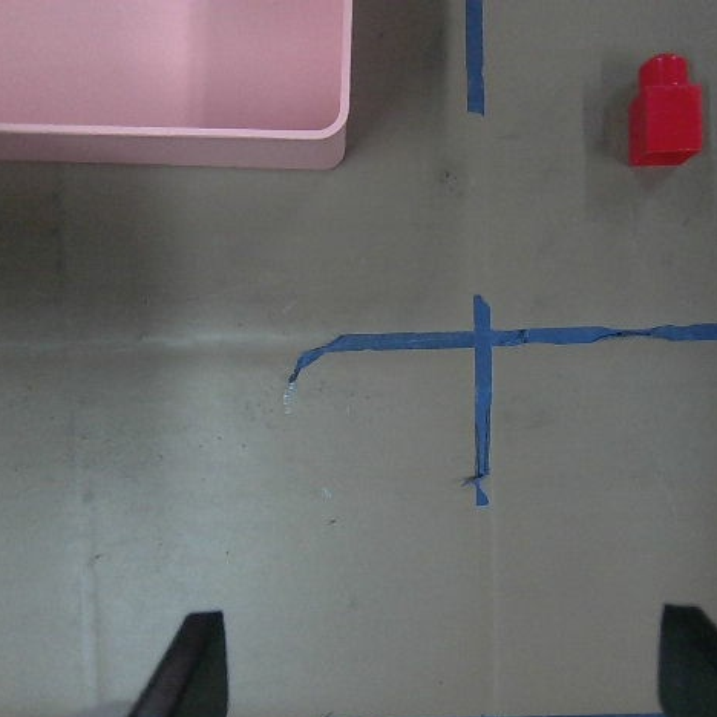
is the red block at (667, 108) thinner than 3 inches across yes
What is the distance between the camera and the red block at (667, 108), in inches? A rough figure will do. 15
